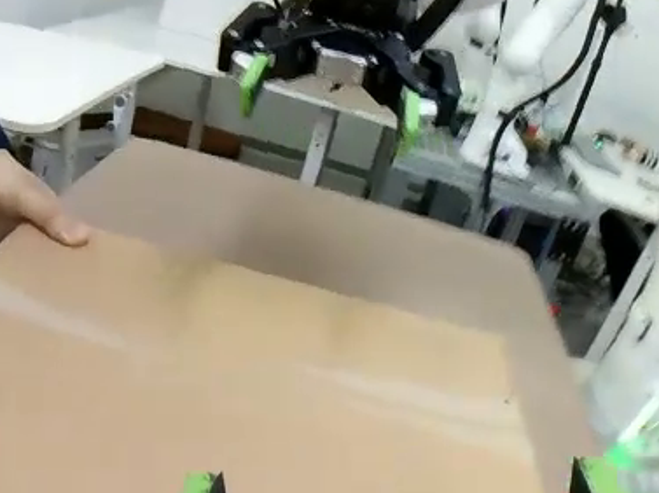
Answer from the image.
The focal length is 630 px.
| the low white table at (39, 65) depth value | 108 centimetres. |
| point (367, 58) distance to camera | 38 centimetres. |
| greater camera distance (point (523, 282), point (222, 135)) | Point (222, 135). |
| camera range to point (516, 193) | 180 centimetres. |
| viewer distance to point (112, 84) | 108 centimetres. |
